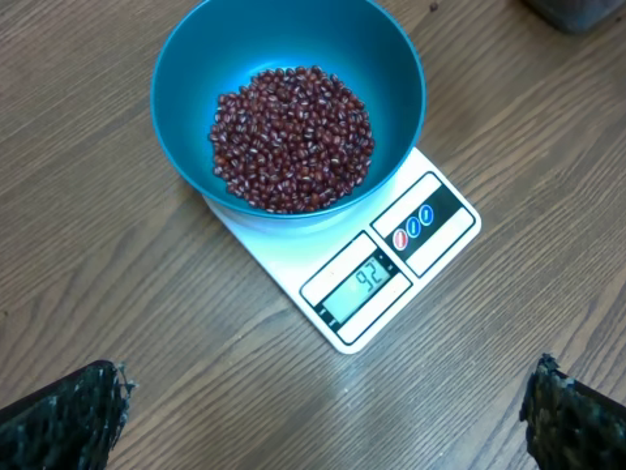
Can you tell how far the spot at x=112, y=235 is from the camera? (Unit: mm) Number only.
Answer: 338
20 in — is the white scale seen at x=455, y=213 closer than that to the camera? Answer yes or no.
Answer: yes
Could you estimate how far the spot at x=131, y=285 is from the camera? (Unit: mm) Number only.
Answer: 327
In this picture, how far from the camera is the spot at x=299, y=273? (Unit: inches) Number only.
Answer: 12.1
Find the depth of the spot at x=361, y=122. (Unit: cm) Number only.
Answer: 31.3
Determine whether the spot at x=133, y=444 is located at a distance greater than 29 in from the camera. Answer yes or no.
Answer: no
